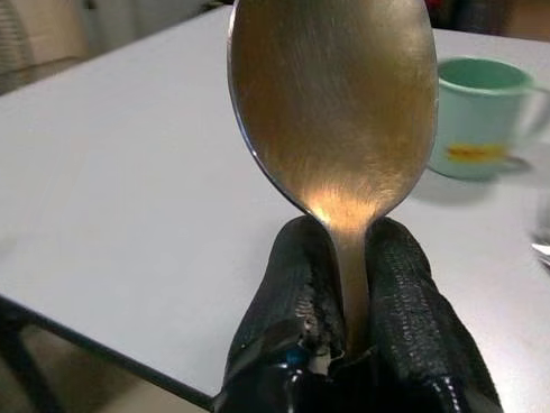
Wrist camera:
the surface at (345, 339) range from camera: 0.068 m
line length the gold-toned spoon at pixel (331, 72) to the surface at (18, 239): 0.283 m
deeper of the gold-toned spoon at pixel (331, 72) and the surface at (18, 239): the surface at (18, 239)
